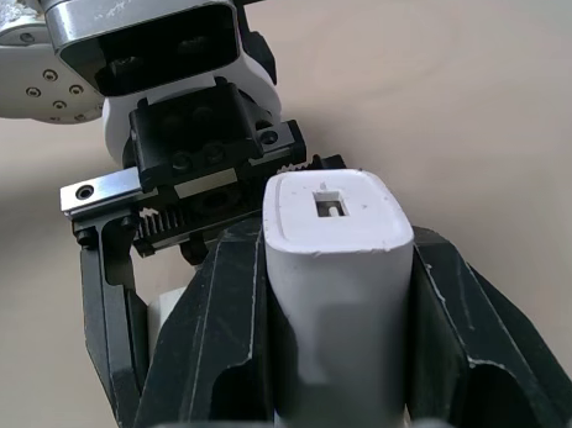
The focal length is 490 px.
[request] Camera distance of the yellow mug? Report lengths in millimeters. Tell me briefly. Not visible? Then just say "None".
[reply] None
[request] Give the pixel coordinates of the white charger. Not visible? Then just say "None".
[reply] 334,259
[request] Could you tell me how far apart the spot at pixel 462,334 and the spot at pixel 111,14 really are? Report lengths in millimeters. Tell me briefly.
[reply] About 86 millimeters, straight-line.
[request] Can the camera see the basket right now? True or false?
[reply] False.
